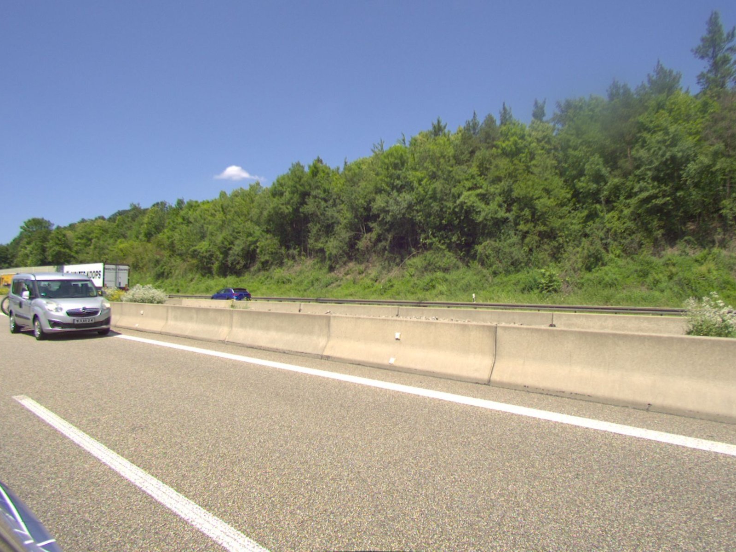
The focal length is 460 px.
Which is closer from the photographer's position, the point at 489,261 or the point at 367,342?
the point at 367,342

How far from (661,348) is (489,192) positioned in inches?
1344

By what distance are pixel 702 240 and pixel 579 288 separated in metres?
8.01

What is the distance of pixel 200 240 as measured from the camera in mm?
69845

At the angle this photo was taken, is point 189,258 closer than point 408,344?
No

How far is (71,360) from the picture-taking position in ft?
30.3

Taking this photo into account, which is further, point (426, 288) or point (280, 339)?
point (426, 288)

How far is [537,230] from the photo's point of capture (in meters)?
34.4

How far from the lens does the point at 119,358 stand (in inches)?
373

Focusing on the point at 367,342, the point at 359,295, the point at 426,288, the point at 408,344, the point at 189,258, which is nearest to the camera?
the point at 408,344

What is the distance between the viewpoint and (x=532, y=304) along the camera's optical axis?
29.7m

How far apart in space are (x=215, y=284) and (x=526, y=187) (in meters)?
42.4

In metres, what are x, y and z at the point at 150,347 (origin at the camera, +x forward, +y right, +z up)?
(11.04, -5.21, -1.66)

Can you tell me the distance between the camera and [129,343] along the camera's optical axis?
1191 centimetres

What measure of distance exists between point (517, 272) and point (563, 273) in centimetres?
352

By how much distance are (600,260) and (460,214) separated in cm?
1122

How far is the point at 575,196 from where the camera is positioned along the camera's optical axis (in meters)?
36.8

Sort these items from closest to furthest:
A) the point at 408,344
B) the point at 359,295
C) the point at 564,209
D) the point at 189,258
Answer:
the point at 408,344 < the point at 564,209 < the point at 359,295 < the point at 189,258

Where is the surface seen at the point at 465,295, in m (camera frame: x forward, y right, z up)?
(35.14, 7.49, -1.44)

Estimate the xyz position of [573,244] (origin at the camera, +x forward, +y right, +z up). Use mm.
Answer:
(32891, 14831, 2175)

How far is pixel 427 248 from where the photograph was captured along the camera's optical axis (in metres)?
43.4

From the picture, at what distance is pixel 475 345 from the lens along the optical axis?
6730 millimetres

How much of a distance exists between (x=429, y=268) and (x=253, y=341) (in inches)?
1232
